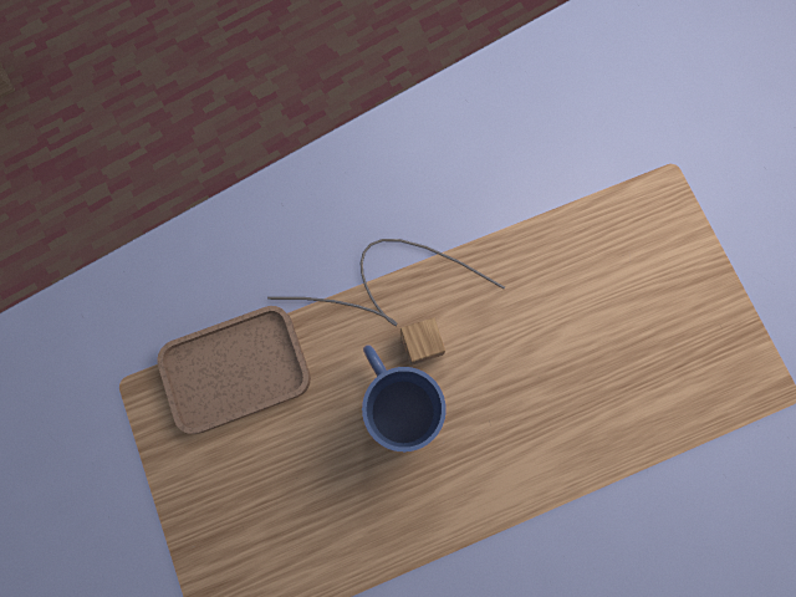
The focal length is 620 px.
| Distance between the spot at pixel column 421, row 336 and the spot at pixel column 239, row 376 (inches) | 7.9 |
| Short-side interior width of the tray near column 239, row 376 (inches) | 3.6 |
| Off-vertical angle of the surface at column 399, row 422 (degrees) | 90 |
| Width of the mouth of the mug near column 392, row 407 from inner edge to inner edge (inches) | 2.7 |
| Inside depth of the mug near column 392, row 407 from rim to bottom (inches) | 3.9 |
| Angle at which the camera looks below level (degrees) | 78 |
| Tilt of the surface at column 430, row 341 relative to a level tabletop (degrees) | 0 |
